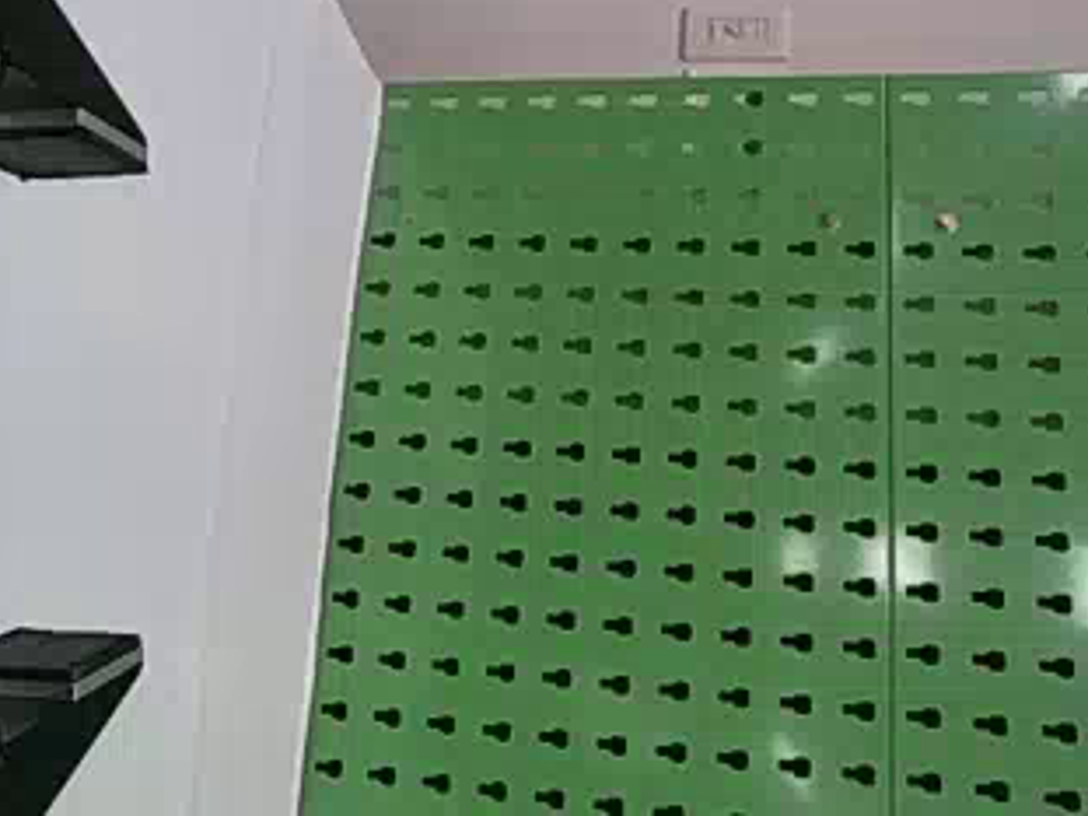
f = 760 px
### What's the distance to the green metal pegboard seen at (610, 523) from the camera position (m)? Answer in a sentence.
The camera is separated from the green metal pegboard seen at (610, 523) by 0.683 metres.

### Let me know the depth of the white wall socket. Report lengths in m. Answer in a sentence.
The distance from the camera to the white wall socket is 0.902 metres.

